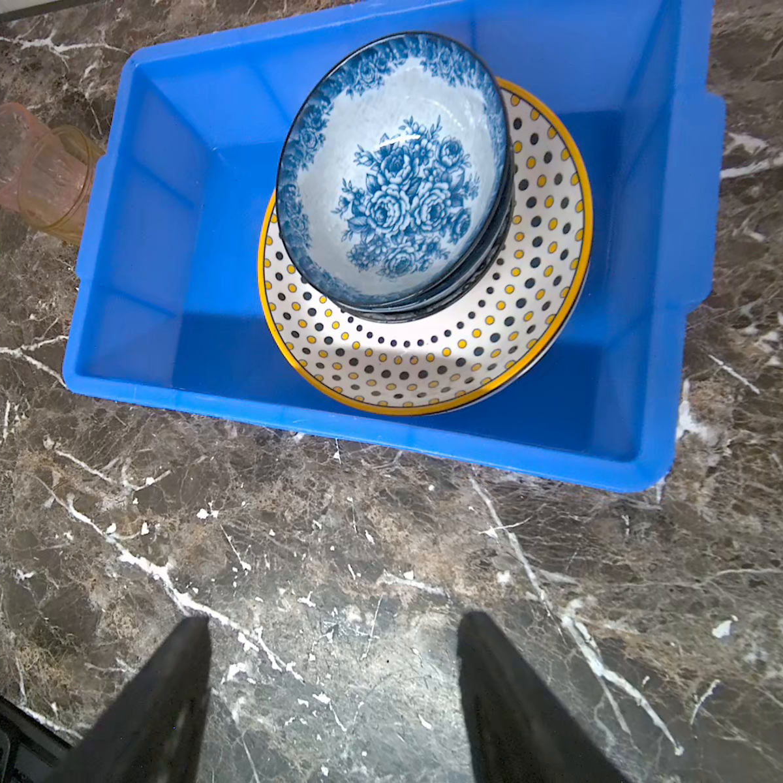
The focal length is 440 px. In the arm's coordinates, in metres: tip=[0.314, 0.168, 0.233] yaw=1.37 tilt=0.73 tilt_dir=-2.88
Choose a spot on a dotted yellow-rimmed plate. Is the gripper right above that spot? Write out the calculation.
Dotted yellow-rimmed plate: at (426, 360)
Where the gripper would land: (453, 523)
Offset right in the picture ≈ -0.008 m
Offset up in the picture ≈ 0.098 m
Picture right, in the arm's axes = (cos(yaw), sin(yaw)) = (cos(1.37), sin(1.37)) = (0.199, 0.980)
Picture up, in the arm's axes = (-sin(yaw), cos(yaw)) = (-0.980, 0.199)
Move = offset right · picture right + offset up · picture up = -0.008 · (0.199, 0.980) + 0.098 · (-0.980, 0.199) = (-0.098, 0.012) m
New position = tip + move = (0.314, 0.168) + (-0.098, 0.012) = (0.216, 0.180) m
Distance to move = √((-0.098)² + 0.012²) = 0.099 m
Lined up (within 0.02 m)? 0.099 ≥ 0.02, so no
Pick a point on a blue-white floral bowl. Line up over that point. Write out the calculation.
Blue-white floral bowl: at (392, 176)
Where the gripper would land: (453, 523)
Offset right in the picture ≈ -0.015 m
Offset up in the picture ≈ 0.189 m
Picture right, in the arm's axes = (cos(yaw), sin(yaw)) = (cos(1.37), sin(1.37)) = (0.199, 0.980)
Picture up, in the arm's axes = (-sin(yaw), cos(yaw)) = (-0.980, 0.199)
Move = offset right · picture right + offset up · picture up = -0.015 · (0.199, 0.980) + 0.189 · (-0.980, 0.199) = (-0.188, 0.023) m
New position = tip + move = (0.314, 0.168) + (-0.188, 0.023) = (0.126, 0.191) m
Distance to move = √((-0.188)² + 0.023²) = 0.189 m
Lined up before the move (within 0.02 m)? 0.189 ≥ 0.02, so no
